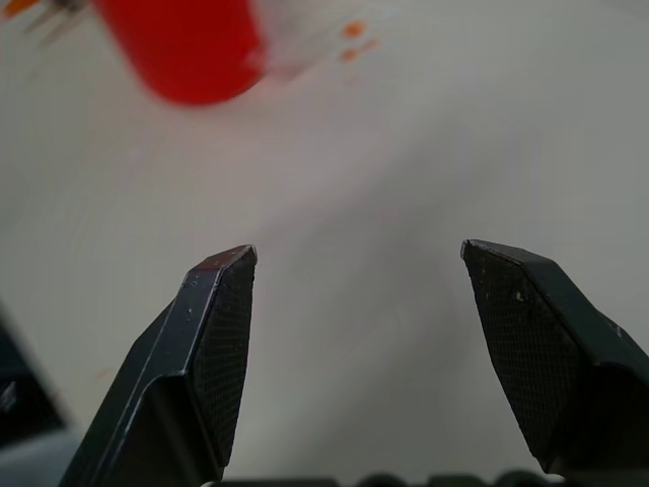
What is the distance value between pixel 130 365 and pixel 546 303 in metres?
0.068

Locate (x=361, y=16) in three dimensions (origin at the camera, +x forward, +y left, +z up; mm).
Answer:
(224, -24, 127)

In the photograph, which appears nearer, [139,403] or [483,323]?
[139,403]

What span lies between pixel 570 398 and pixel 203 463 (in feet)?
0.197

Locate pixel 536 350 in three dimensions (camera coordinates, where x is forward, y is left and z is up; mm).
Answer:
(70, -38, -19)

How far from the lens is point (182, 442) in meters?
0.062

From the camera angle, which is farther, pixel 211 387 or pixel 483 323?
pixel 483 323

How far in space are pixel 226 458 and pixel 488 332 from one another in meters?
0.061

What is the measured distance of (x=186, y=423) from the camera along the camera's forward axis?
6.1cm

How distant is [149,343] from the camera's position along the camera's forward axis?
2.48 inches

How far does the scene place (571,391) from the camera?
0.201 ft

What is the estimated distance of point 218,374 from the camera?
69mm

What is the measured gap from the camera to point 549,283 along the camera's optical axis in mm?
70

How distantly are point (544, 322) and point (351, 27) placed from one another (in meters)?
0.205

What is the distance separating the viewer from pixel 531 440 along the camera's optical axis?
0.072m

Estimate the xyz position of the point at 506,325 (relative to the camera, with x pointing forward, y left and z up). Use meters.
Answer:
(0.081, -0.038, -0.017)

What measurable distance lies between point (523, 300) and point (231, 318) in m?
0.055

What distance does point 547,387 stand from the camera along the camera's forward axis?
0.067m

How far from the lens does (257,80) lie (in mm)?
212
